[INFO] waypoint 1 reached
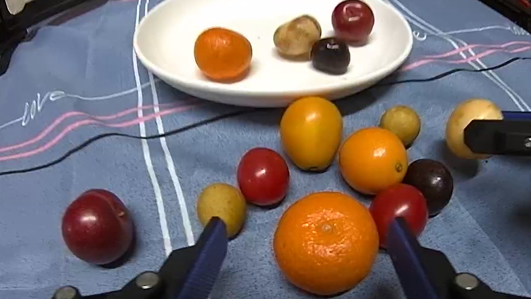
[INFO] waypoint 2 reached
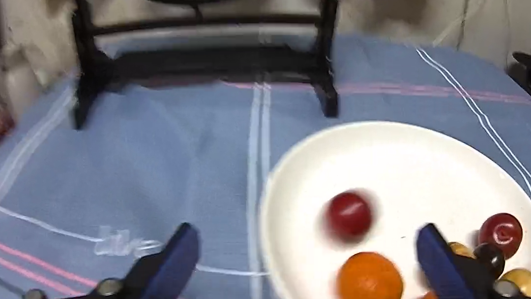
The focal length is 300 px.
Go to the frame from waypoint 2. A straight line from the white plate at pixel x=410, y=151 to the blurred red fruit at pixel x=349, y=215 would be 13.4 cm long.
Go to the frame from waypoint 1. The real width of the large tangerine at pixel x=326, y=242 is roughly 4.5 cm.
